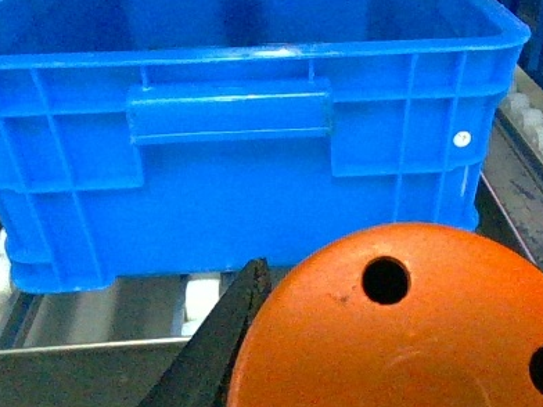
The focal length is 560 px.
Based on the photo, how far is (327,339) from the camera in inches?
2.60

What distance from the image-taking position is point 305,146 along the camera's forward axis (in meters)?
0.30

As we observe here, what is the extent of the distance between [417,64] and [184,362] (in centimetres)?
23.6

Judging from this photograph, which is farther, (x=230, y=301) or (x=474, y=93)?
(x=474, y=93)

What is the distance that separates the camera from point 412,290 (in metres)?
0.07

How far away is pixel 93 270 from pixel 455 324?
0.33 m

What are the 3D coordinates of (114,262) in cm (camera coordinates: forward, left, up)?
(35.9, 9.9, -3.7)

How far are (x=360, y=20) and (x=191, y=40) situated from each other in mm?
212

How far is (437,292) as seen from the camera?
65 millimetres

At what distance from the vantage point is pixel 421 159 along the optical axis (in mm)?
314

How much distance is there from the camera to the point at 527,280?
66 millimetres

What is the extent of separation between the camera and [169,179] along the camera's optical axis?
317 millimetres

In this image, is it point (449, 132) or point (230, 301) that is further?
point (449, 132)

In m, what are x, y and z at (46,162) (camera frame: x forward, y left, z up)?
(0.307, 0.122, 0.023)

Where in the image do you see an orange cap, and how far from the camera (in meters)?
(431,385), 0.062 meters

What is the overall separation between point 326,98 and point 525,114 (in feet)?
1.24

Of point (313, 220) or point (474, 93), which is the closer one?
point (474, 93)

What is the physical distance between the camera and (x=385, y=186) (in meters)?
0.33
